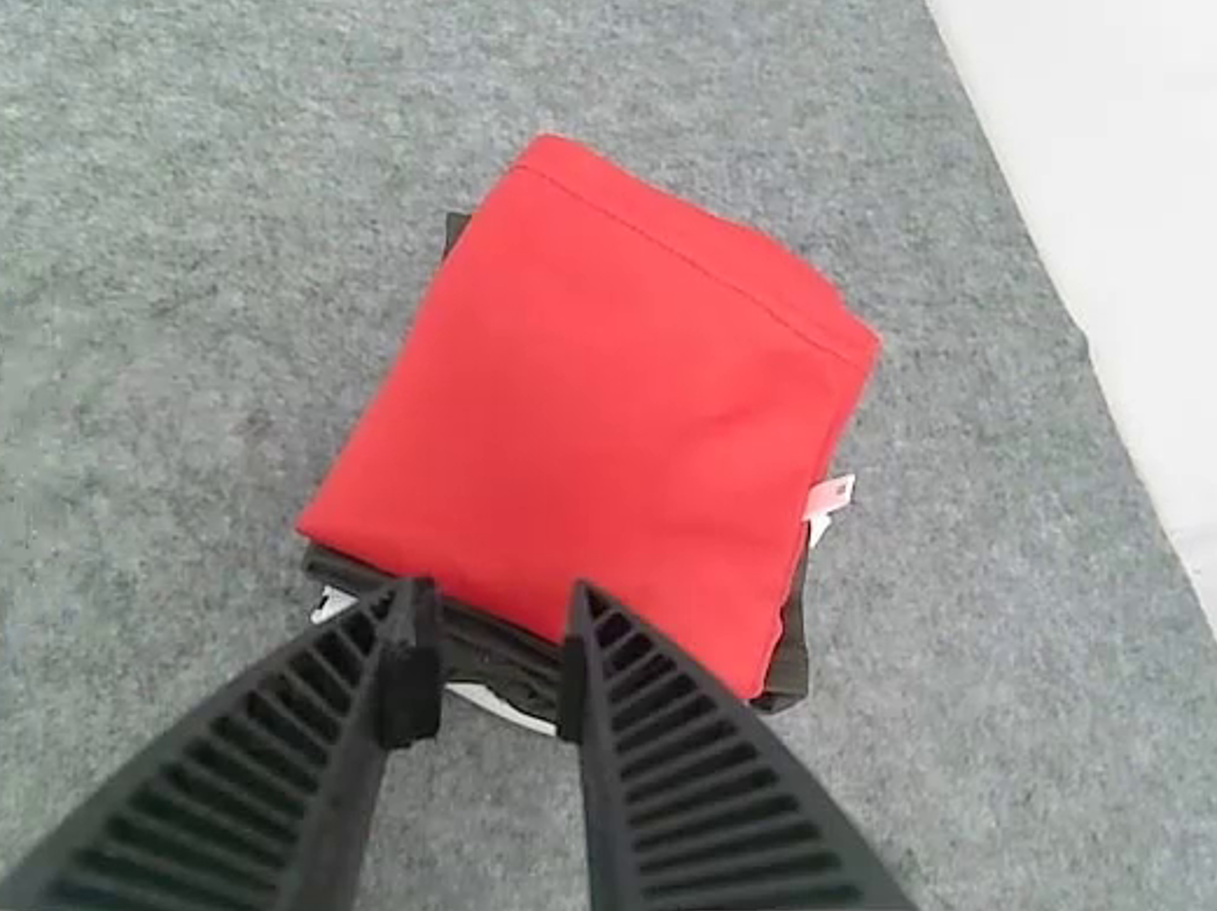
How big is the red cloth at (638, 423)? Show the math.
Physical span ≈ 13.4 cm
Edge pixels: (415, 329), (807, 494)
Span in the image = √((807 − 415)² + (494 − 329)²) = 425 px
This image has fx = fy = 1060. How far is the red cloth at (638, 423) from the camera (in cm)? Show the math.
Distance = focal length × physical span / span in the image = 1060 × 13.4 / 425 = 33.4 cm
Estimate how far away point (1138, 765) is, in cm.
40.2
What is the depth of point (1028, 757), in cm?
38.9
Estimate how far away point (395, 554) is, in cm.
30.1
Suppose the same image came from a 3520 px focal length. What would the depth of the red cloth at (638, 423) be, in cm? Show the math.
Distance = focal length × physical span / span in the image = 3520 × 13.4 / 425 = 111.0 cm
